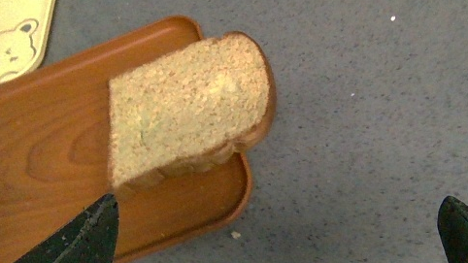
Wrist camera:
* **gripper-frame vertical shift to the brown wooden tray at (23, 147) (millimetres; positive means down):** 129
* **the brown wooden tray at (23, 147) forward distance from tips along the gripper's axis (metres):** 0.22
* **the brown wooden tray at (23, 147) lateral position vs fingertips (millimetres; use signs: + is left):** 215
